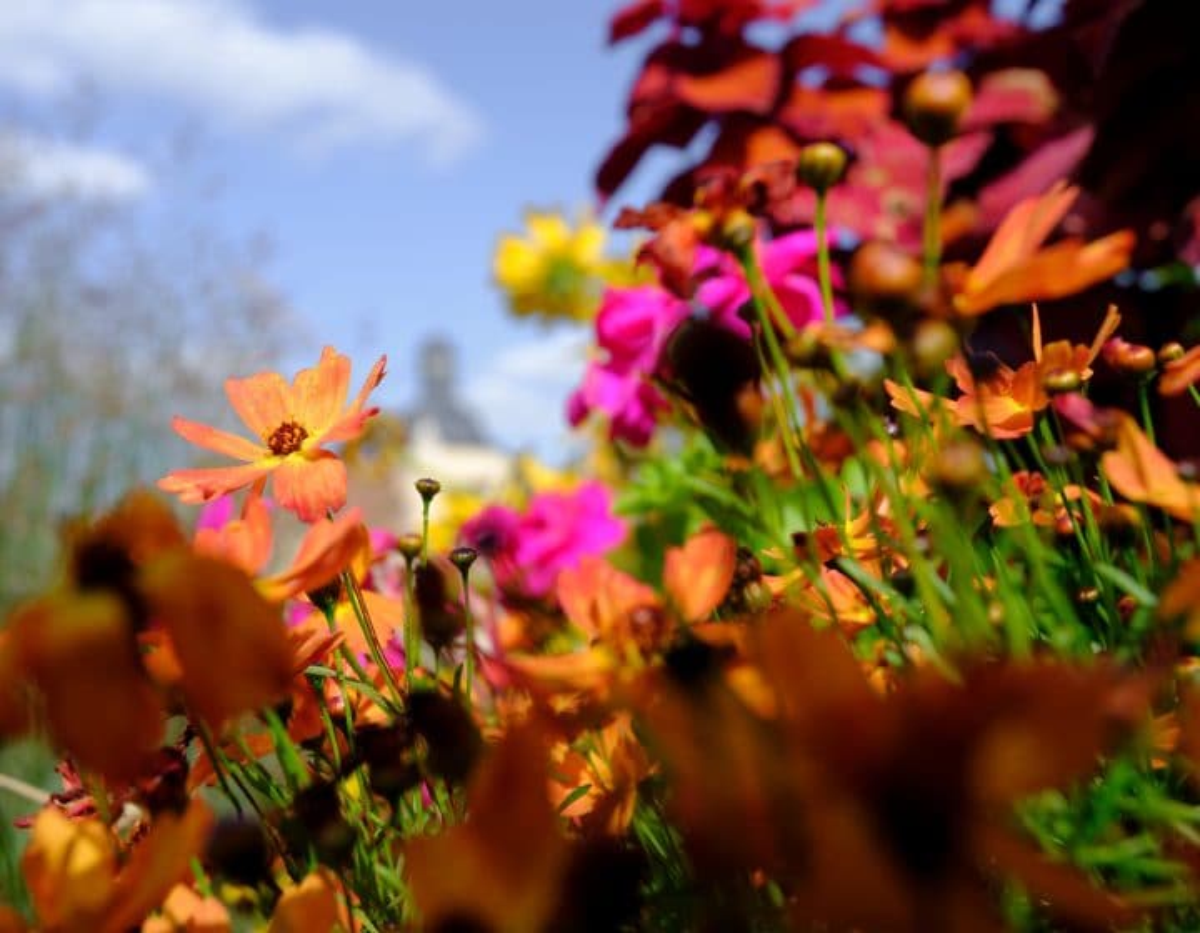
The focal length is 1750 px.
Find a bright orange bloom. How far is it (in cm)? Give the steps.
Location: (1007, 385)
Edges: (899, 410), (1119, 324)
Size in pixels = sqrt((1119 - 899)^2 + (410 - 324)^2) = 236 px
Actual size ≈ 4.4 cm
Distance from the camera = focal length * actual size / size in pixels = 1750 * 4.4 / 236 = 32.6 cm
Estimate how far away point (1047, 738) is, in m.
0.23
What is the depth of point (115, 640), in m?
0.25
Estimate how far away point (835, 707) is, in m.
0.24
